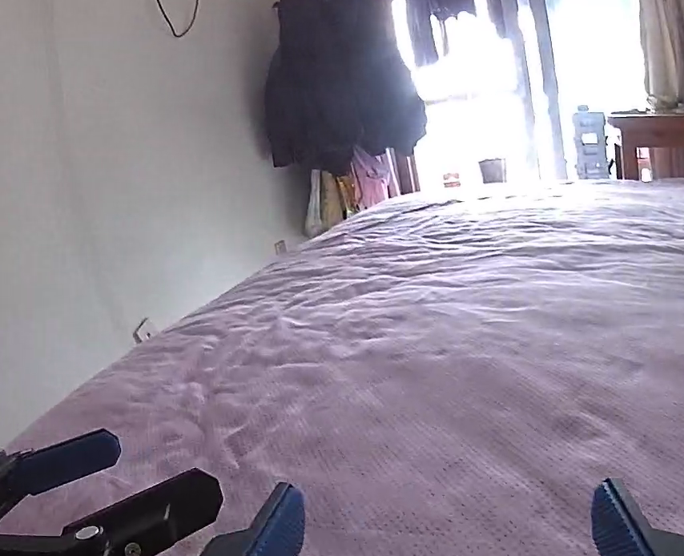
> The point at (x=359, y=62) is how far from the bed at pixel (x=527, y=344) in inches? Number only.
84.1
> If I'm looking through this camera, how far away is the bed at pixel (x=527, y=344) in inches? Number only.
17.3
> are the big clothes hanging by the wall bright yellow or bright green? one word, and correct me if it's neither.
black
> How far away does the point at (x=253, y=555) sit from the point where this was shot in inches? Number only.
3.3
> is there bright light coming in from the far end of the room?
yes, it's very bright there
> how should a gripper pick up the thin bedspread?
pinch a wrinkle and lift gently
